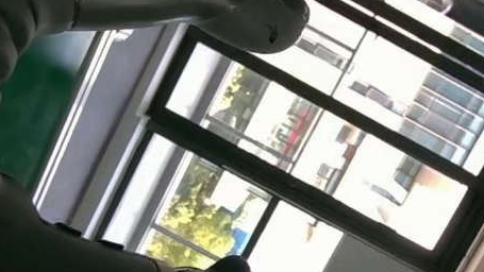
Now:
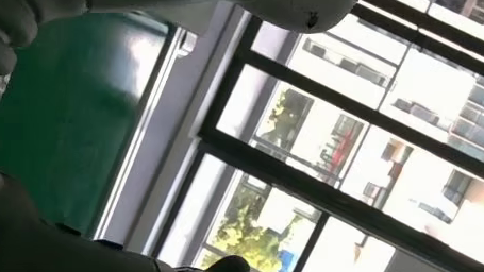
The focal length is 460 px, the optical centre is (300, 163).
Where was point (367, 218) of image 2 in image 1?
[317, 202]
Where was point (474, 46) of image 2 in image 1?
[429, 36]
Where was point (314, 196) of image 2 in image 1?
[265, 179]
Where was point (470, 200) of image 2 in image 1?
[421, 183]
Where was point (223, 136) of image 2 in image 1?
[173, 116]
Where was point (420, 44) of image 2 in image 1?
[376, 31]
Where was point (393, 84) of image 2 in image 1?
[350, 67]
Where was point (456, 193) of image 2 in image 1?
[408, 177]
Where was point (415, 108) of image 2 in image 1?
[371, 92]
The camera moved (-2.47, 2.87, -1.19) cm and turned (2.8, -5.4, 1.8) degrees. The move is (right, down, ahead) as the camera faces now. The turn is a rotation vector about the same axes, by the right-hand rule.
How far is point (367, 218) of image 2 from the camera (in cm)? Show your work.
In image 1: (317, 202)
Lens distortion: small
Without the rotation = (317, 202) rotated by (-2.8, 5.4, -1.8) degrees = (363, 224)
Parallax in y = 224 - 218 = 6 px, too small to triangulate
Depth by eye: about 247.3 cm
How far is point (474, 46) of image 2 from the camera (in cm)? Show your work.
In image 1: (429, 36)
Lens distortion: small
Without the rotation = (429, 36) rotated by (-2.8, 5.4, -1.8) degrees = (471, 52)
Parallax in y = 52 - 46 = 6 px, too small to triangulate
Depth by eye: about 241.0 cm
